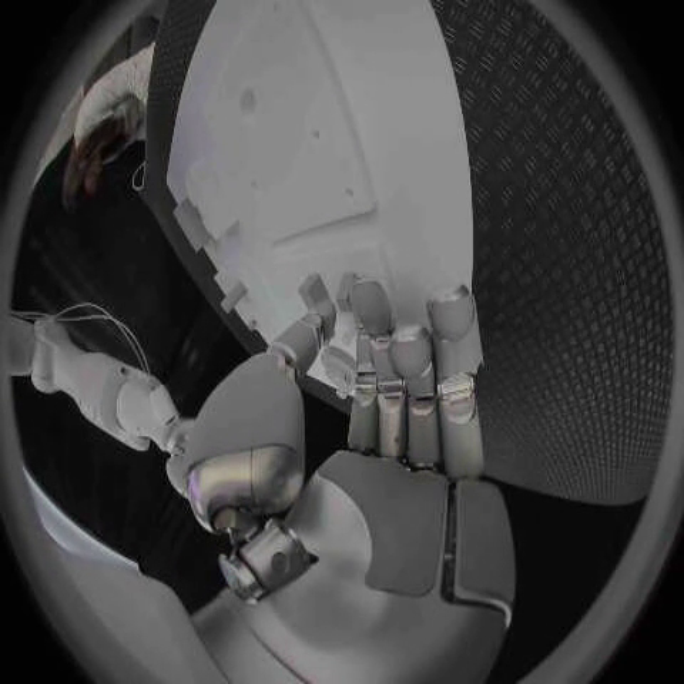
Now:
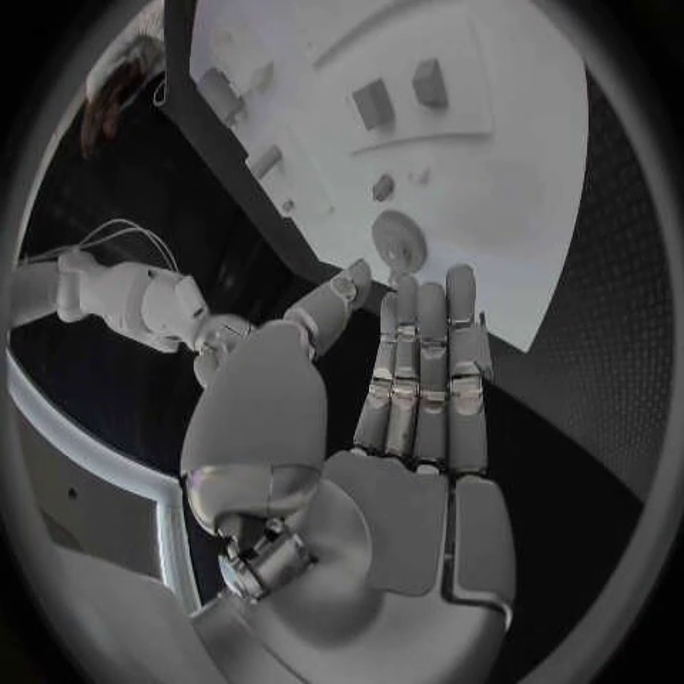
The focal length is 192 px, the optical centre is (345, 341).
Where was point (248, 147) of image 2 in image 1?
[218, 265]
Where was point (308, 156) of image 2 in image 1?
[270, 294]
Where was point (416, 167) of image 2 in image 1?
[351, 326]
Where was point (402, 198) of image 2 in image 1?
[343, 341]
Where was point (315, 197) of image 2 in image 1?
[276, 322]
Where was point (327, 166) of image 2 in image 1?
[285, 306]
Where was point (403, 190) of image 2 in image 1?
[344, 336]
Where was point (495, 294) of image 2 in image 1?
hidden
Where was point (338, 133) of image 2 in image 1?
[293, 289]
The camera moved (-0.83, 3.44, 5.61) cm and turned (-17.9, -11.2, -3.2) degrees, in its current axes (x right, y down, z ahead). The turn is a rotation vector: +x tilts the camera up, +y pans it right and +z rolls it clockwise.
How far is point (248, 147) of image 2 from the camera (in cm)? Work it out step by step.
In image 1: (218, 265)
Lens distortion: too large to triangulate
Depth ≈ 21.4 cm
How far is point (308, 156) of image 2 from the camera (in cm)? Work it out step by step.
In image 1: (270, 294)
Lens distortion: too large to triangulate
Depth ≈ 16.7 cm
